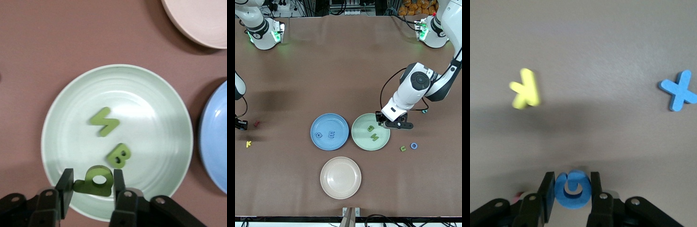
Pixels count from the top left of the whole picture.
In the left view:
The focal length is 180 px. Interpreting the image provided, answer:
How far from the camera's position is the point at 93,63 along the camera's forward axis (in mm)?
249

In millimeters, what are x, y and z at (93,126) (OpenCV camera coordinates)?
(-27, 17, 244)

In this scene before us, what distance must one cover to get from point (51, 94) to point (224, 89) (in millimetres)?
256

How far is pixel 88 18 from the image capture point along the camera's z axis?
0.812ft

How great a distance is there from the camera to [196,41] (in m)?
0.27

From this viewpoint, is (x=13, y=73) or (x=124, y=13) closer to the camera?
(x=13, y=73)

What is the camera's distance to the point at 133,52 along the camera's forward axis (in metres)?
0.27

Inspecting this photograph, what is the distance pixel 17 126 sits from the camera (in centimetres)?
22.2

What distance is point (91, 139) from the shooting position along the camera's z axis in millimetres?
243

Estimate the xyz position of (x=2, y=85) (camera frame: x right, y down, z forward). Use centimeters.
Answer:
(-13.6, -3.4, 21.8)

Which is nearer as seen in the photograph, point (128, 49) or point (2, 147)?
point (2, 147)

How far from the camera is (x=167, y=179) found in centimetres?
26.2

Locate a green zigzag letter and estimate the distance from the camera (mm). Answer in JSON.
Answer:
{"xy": [104, 121], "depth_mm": 241}

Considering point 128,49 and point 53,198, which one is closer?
point 53,198

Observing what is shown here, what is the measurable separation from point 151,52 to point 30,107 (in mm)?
186

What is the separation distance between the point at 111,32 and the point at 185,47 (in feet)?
0.39

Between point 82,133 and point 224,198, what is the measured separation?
0.847ft

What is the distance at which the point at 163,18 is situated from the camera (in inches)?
10.95
